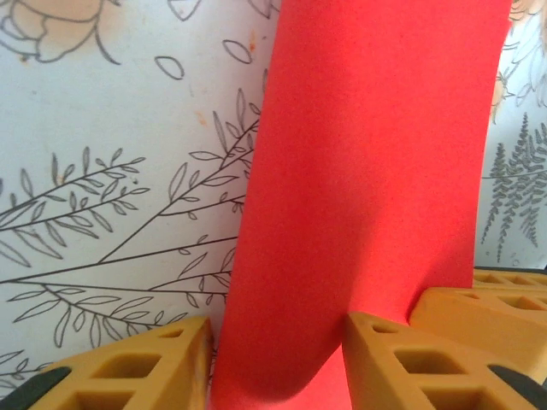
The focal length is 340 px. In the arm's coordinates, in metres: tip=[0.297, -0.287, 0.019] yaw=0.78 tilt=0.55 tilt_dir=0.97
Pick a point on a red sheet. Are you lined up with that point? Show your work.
Red sheet: at (363, 194)
Spot straight below the gripper: (276, 330)
Error right in the picture ≈ 0.023 m
Error up in the picture ≈ 0.038 m
Picture right, in the arm's axes = (cos(yaw), sin(yaw)) = (cos(0.78), sin(0.78)) = (0.711, 0.703)
Picture up, in the arm's axes = (-sin(yaw), cos(yaw)) = (-0.703, 0.711)
Move = error right · picture right + error up · picture up = 0.023 · (0.711, 0.703) + 0.038 · (-0.703, 0.711) = (-0.010, 0.043) m
New position = tip + move = (0.297, -0.287) + (-0.010, 0.043) = (0.287, -0.244) m
Distance to move = √((-0.010)² + 0.043²) = 0.044 m
Lined up (within 0.02 m)? 0.044 ≥ 0.02, so no
